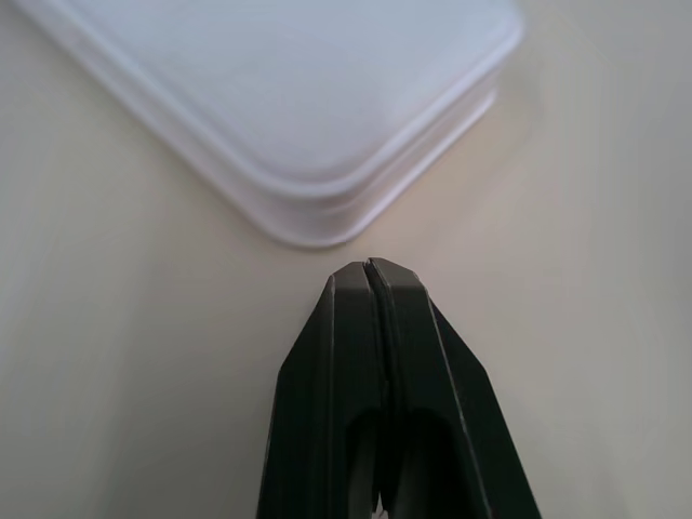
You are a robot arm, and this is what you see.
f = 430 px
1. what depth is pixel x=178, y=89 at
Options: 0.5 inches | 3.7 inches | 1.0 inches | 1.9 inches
3.7 inches
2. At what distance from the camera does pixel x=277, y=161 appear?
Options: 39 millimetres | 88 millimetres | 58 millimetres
88 millimetres
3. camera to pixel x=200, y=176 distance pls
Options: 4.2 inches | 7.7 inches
4.2 inches
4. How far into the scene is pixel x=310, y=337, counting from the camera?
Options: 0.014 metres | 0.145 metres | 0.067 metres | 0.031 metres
0.067 metres
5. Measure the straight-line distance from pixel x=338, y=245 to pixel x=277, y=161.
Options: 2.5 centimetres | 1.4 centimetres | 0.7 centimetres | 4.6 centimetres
2.5 centimetres
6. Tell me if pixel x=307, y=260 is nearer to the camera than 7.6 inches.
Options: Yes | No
Yes
